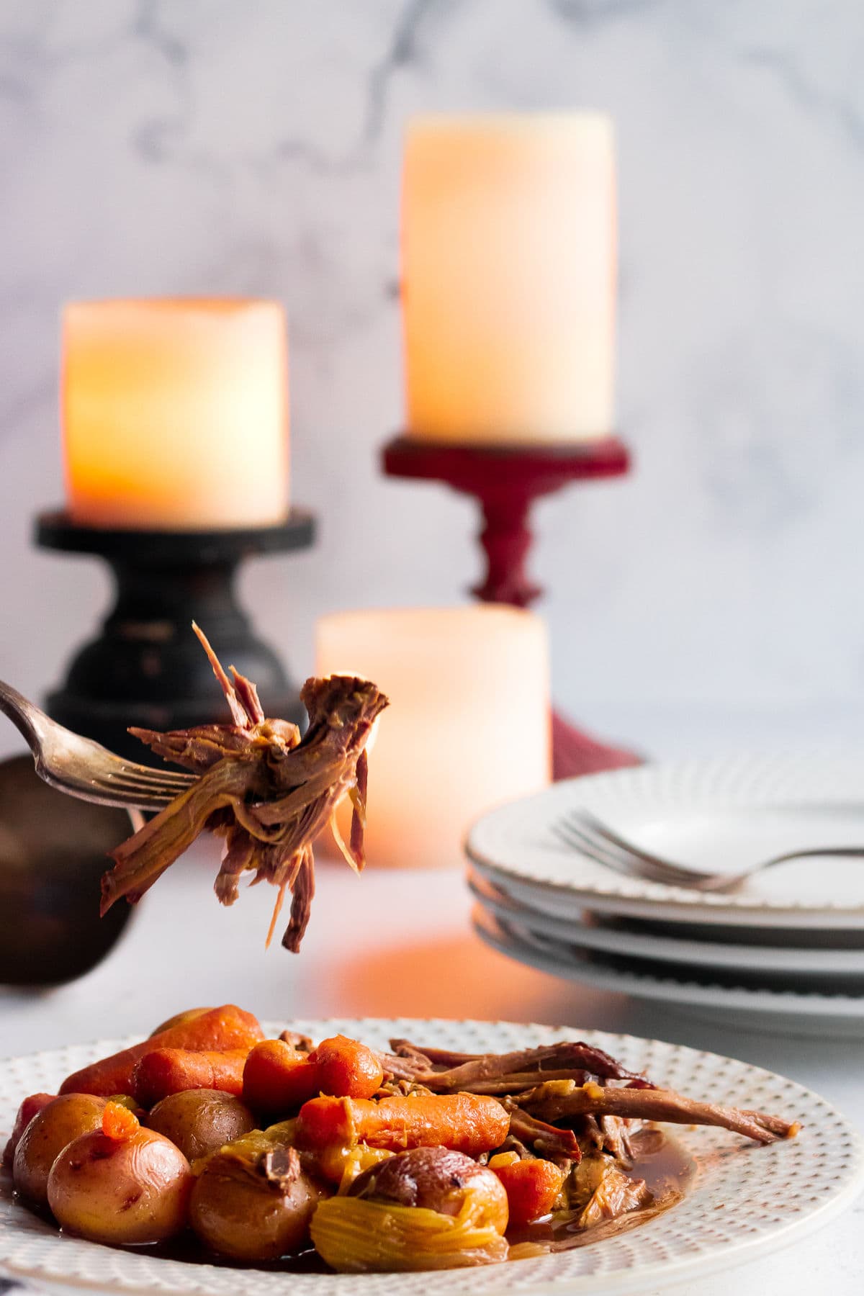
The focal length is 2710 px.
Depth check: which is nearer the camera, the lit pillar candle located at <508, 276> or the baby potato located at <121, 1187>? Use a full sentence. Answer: In this photo, of the lit pillar candle located at <508, 276> and the baby potato located at <121, 1187>, the one closer to the camera is the baby potato.
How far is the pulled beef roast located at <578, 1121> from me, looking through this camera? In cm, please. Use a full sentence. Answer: The depth of the pulled beef roast located at <578, 1121> is 69.6 cm.
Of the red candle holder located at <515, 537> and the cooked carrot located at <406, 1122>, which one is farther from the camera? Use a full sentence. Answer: Between the red candle holder located at <515, 537> and the cooked carrot located at <406, 1122>, the one that lies farther from the camera is the red candle holder.
